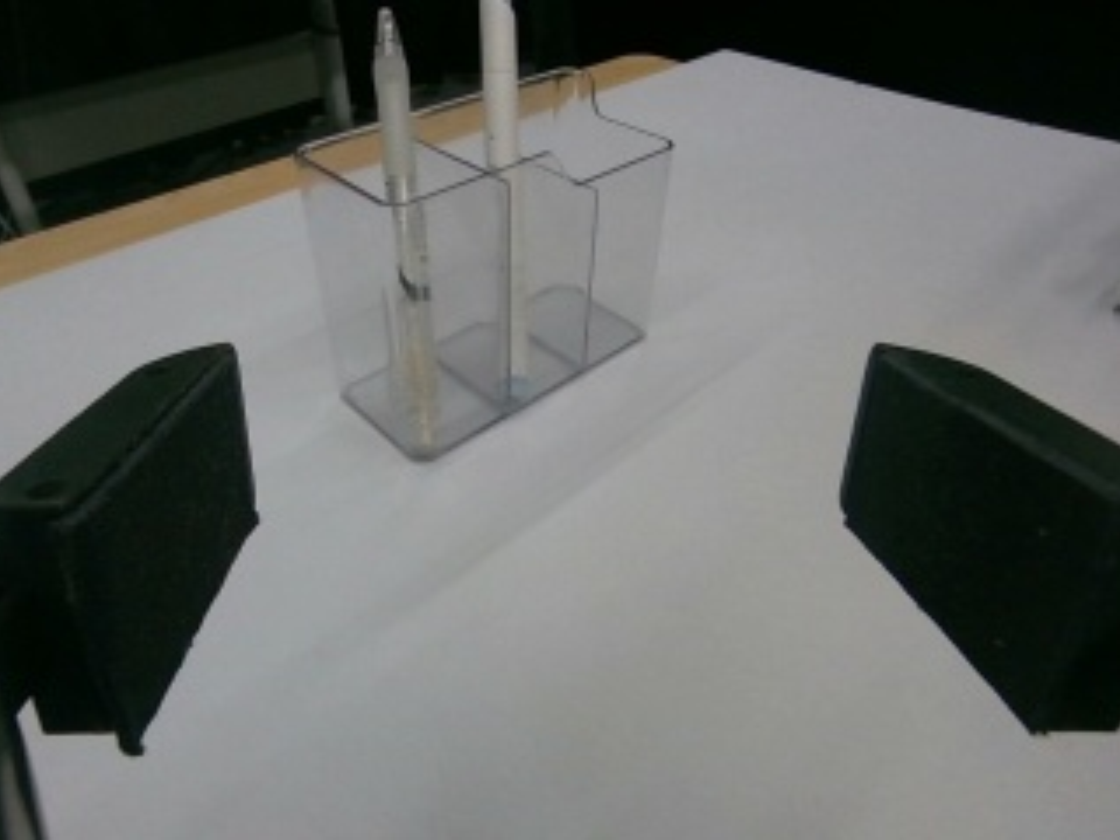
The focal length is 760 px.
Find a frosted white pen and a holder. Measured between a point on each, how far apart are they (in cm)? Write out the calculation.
Frosted white pen: at (505, 131), depth ~ 28.0 cm
Holder: at (460, 348), depth ~ 26.0 cm
Difference in the image plane ~ 8.4 cm
Depth difference = 28.0 - 26.0 = 2.0 cm
Straight-line distance = sqrt(difference in the image plane**2 + depth difference**2) = sqrt(8.4**2 + 2.0**2) = 8.6 cm
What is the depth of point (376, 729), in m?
0.203
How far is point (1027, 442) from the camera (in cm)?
7.4
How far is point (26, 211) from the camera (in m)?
1.551
